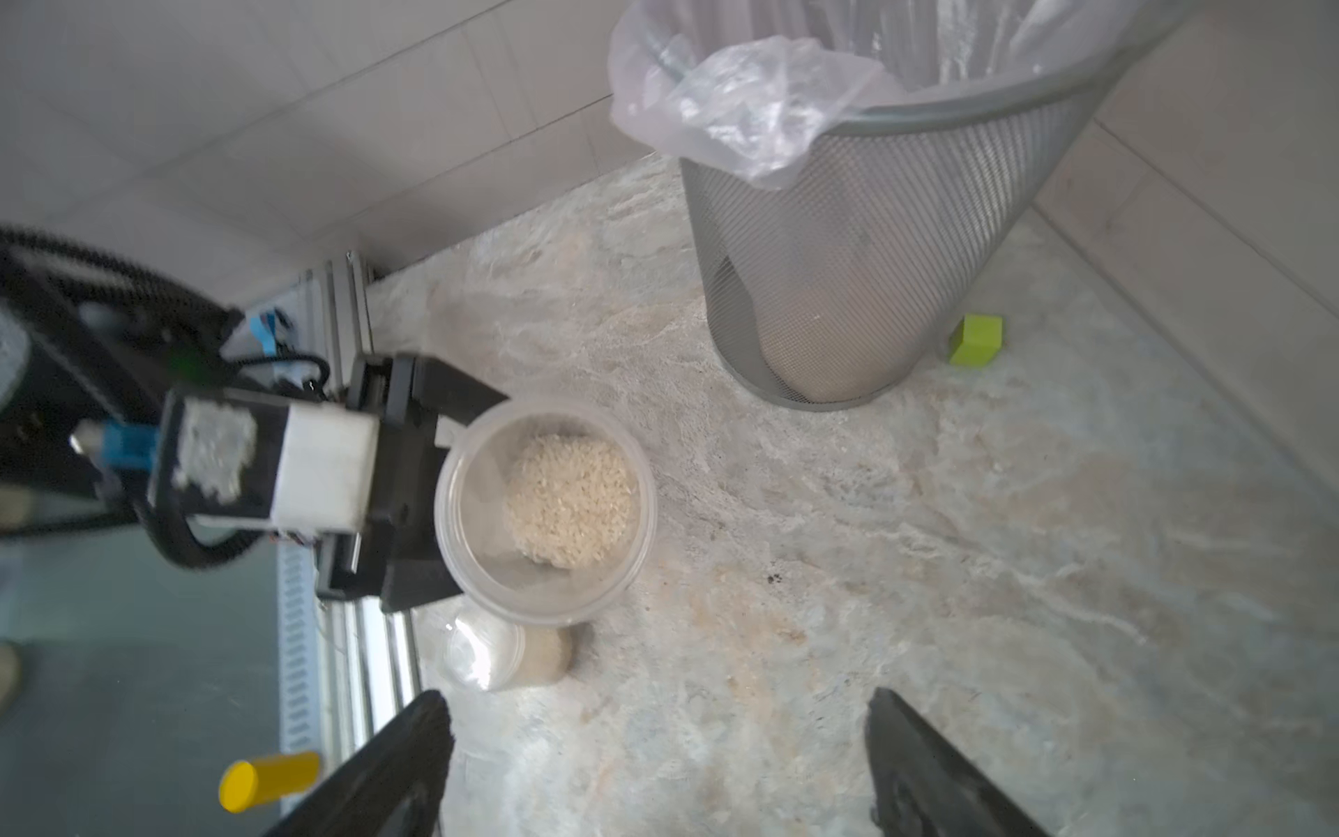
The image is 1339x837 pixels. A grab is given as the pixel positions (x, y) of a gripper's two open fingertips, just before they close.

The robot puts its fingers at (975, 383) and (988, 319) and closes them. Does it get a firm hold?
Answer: Yes

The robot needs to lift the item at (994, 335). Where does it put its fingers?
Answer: [[934, 332], [1005, 365]]

